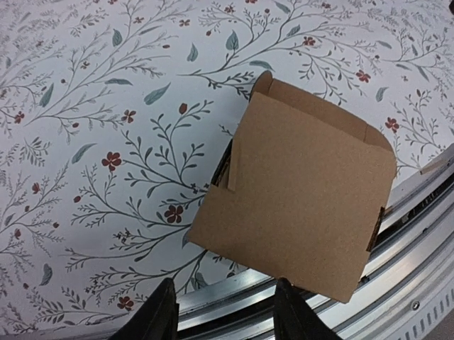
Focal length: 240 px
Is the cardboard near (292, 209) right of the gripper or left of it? My answer: right.
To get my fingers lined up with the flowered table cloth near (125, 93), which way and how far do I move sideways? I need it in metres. Roughly 0.103 metres left for the flowered table cloth near (125, 93).
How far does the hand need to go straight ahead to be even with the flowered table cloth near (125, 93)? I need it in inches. About 6.8 inches.
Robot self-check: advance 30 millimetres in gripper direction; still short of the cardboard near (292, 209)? yes
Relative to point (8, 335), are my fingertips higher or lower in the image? The fingertips are higher in the image.
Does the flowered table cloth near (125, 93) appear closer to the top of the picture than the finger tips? Yes.
